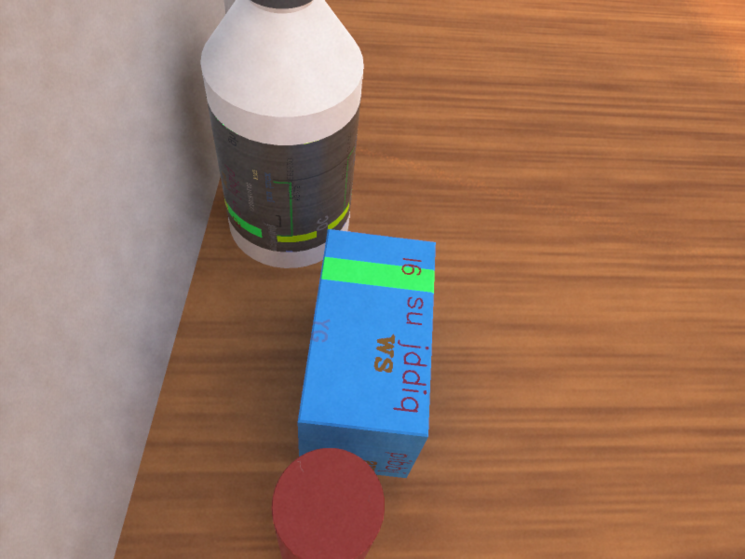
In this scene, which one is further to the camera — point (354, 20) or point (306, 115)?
point (354, 20)

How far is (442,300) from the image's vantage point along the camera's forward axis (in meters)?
0.32

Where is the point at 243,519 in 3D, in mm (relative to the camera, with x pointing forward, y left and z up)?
(258, 54, -101)

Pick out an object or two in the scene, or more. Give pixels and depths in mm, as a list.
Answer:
- box (371, 351): 239 mm

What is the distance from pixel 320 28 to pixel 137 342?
141 mm

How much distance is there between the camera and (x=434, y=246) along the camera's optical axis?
0.27 meters

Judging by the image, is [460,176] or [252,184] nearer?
[252,184]

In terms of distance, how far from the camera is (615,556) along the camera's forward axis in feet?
0.86

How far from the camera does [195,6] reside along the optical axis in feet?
0.89

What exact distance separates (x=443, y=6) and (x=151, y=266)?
0.32 meters

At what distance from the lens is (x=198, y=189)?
0.31m

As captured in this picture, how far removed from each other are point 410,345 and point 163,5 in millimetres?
159

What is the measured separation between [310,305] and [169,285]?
71mm

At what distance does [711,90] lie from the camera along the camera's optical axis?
17.16 inches

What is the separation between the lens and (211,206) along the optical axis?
13.48 inches

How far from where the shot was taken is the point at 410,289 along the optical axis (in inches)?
10.05

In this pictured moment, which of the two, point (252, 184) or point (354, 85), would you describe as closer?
point (354, 85)

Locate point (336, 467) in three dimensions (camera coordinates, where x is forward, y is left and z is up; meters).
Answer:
(0.200, 0.012, -0.061)
